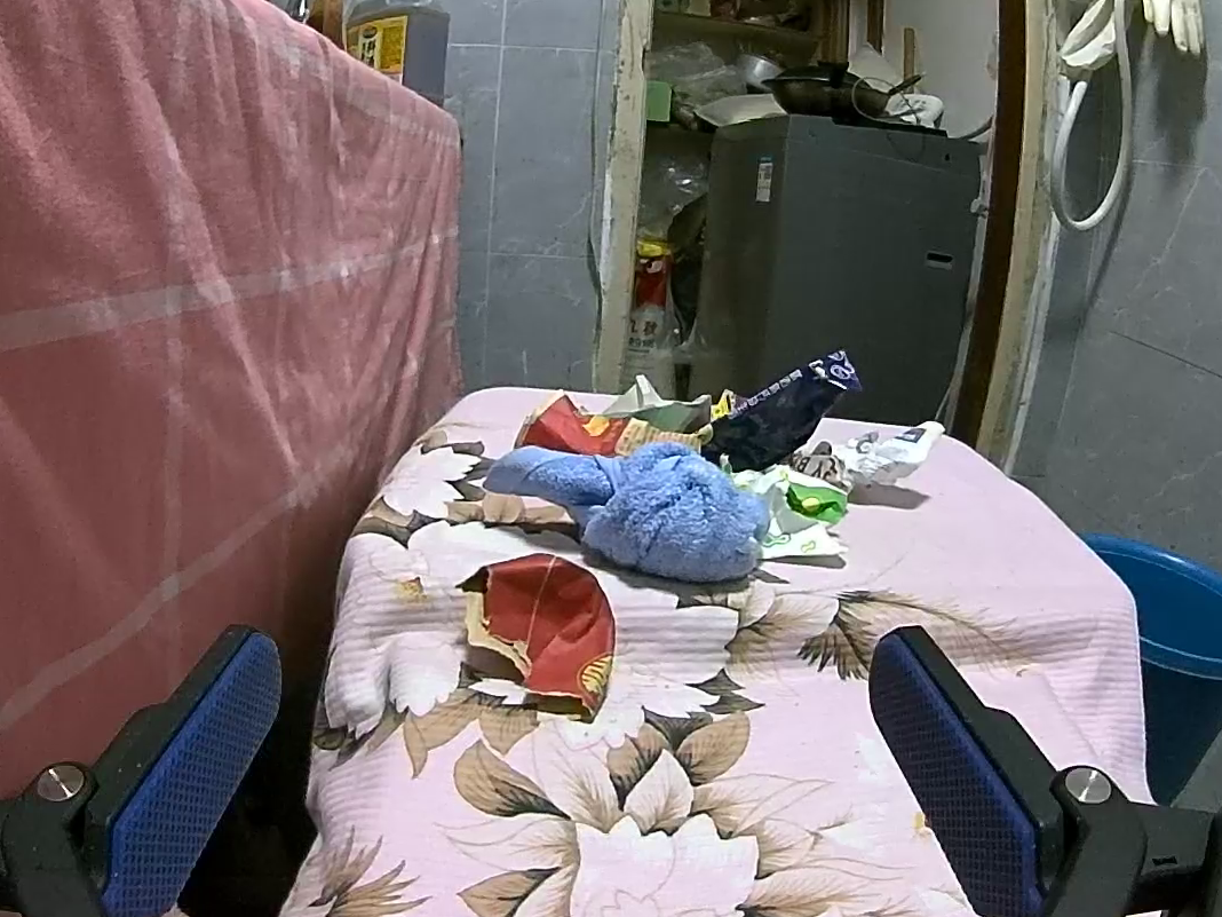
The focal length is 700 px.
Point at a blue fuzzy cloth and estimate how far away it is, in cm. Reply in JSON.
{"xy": [657, 513], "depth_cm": 29.8}
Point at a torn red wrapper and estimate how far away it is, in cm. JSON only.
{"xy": [548, 633], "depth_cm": 27.3}
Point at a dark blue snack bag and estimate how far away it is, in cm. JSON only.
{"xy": [777, 421], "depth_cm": 39.5}
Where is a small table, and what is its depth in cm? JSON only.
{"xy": [966, 610], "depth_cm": 29.4}
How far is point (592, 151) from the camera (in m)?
0.92
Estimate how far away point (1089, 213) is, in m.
0.90
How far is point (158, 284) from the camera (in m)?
0.19
